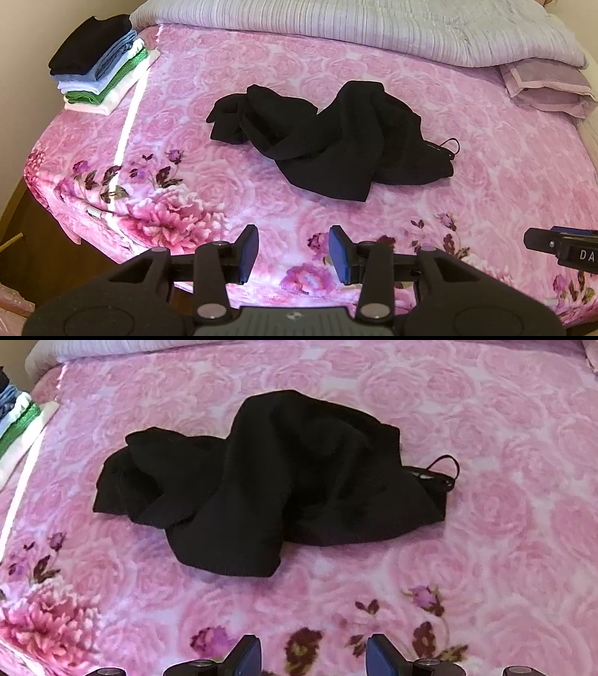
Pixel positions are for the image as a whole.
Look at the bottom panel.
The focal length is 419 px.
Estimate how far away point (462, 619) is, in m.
0.46
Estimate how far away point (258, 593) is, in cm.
52.3
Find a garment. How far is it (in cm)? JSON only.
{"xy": [276, 487], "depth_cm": 49.4}
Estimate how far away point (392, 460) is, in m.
0.61
